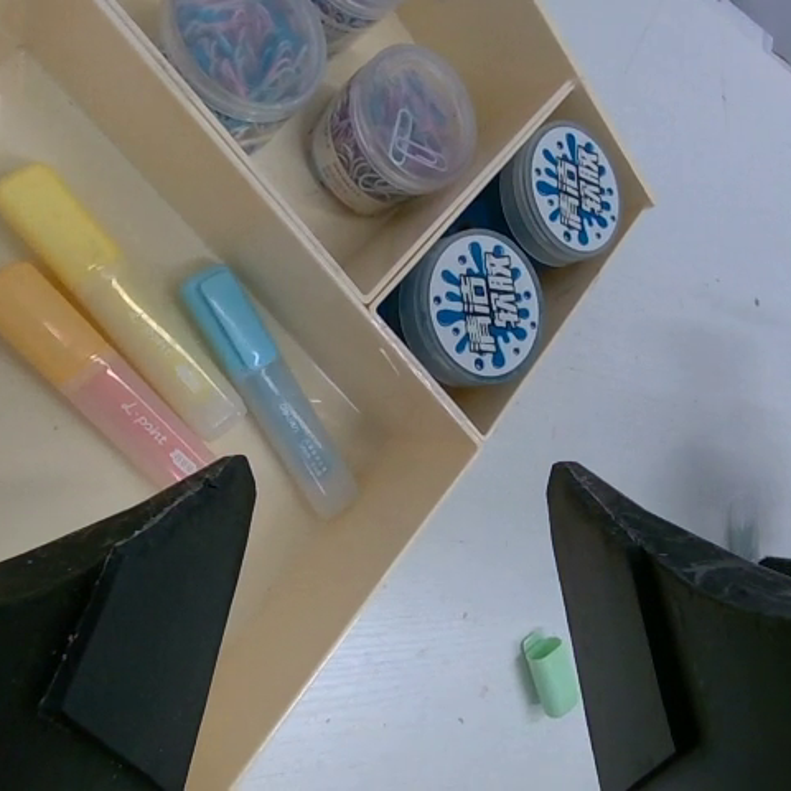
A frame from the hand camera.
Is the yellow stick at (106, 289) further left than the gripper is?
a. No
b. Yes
b.
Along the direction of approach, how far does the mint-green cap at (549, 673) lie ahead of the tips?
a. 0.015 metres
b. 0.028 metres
b.
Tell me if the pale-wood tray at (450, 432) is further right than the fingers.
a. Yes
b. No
a.
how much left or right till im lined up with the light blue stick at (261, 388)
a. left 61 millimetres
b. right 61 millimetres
a.
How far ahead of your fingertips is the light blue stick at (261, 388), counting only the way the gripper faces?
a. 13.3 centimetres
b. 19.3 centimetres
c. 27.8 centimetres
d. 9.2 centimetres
d.
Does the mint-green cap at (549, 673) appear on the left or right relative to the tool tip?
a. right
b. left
a.
